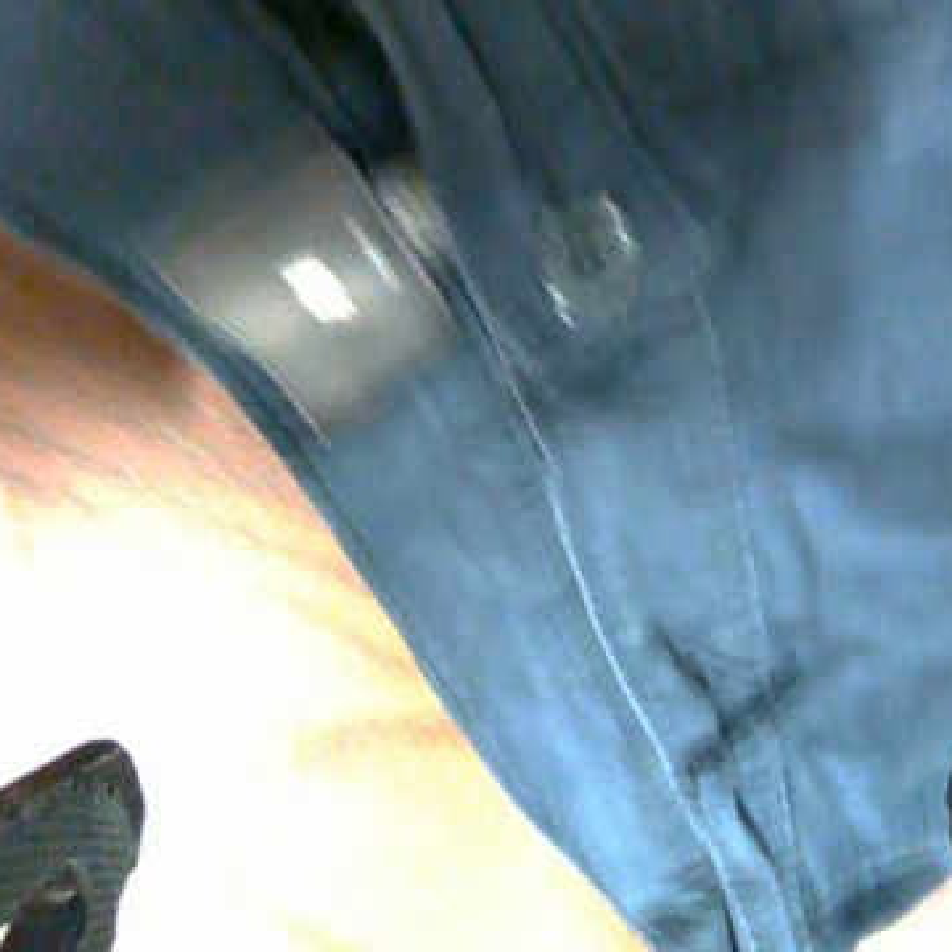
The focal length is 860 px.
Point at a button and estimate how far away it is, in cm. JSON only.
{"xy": [585, 241], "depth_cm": 15.6}
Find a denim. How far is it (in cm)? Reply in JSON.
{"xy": [932, 487], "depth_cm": 21.3}
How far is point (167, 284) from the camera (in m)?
0.13
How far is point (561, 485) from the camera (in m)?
0.17
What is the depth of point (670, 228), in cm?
16.2
